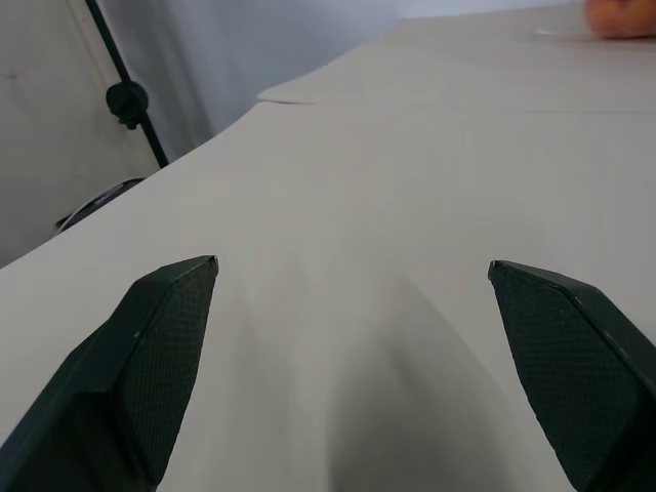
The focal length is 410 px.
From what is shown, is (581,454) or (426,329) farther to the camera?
(426,329)

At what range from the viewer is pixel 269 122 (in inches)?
13.42

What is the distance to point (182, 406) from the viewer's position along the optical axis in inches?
3.11

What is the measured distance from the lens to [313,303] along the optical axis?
5.89 inches

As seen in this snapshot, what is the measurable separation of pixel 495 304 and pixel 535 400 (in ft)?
0.176

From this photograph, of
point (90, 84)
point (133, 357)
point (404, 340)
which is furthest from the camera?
point (90, 84)

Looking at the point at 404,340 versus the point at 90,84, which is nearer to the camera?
the point at 404,340

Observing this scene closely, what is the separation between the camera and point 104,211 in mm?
250

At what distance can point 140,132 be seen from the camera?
88.8cm

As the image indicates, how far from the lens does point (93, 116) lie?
80.9cm

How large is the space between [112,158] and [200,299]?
2.916ft

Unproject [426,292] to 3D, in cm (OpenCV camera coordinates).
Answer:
(3.6, 1.6, 14.4)

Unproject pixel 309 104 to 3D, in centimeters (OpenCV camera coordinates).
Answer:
(-1.5, -13.0, 36.4)

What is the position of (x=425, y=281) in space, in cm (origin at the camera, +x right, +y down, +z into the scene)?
(3.7, 1.2, 14.9)

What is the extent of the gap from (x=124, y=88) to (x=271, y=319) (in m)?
0.782

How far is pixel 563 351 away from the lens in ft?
0.237

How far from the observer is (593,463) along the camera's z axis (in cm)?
6.5

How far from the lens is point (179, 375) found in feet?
0.254

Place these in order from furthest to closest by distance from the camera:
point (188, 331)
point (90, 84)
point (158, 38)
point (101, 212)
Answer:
point (158, 38)
point (90, 84)
point (101, 212)
point (188, 331)

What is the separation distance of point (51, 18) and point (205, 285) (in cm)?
91.1

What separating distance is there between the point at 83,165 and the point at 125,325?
887 millimetres

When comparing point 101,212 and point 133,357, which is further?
point 101,212

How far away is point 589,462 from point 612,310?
0.026 m
